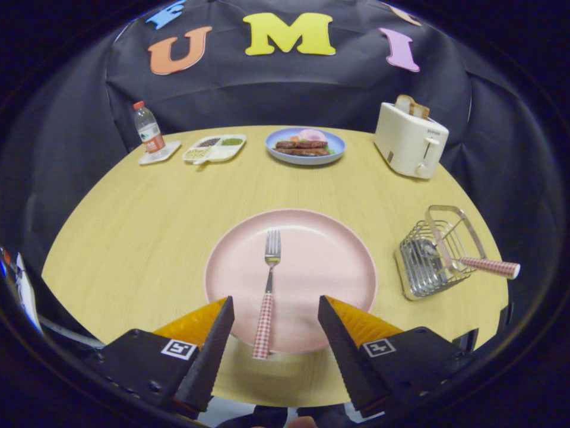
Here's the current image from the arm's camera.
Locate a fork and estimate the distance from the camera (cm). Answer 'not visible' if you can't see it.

[268, 291], 19.8 centimetres

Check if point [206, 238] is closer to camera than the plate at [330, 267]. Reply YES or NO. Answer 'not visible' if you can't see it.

NO

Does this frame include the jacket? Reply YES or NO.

NO

